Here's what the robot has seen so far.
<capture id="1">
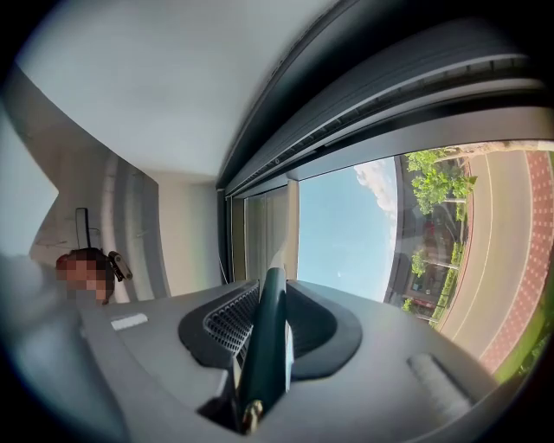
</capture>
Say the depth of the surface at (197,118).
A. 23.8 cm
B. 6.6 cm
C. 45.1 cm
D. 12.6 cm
D
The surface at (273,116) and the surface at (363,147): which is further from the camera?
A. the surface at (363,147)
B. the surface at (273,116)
B
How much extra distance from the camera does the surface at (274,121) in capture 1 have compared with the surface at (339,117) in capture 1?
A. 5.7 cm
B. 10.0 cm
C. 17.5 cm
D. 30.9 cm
A
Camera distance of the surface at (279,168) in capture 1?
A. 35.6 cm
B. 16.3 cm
B
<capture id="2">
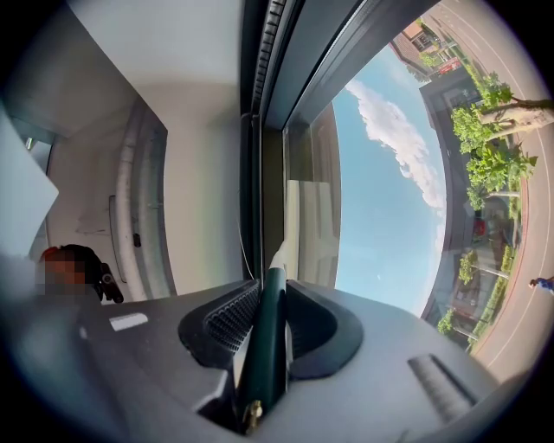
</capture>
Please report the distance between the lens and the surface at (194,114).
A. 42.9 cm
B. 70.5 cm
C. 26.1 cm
C
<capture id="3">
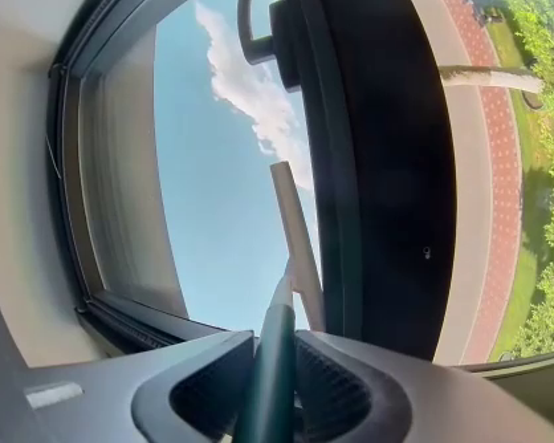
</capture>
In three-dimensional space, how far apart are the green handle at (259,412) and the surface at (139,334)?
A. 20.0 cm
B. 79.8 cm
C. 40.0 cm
C
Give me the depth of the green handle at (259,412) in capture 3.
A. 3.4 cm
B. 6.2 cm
B
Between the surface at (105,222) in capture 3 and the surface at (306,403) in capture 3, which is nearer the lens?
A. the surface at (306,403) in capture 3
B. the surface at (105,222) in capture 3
A
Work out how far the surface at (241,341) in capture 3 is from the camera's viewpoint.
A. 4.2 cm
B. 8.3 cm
B
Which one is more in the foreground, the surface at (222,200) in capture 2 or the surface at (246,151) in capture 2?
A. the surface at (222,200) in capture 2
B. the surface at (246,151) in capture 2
B
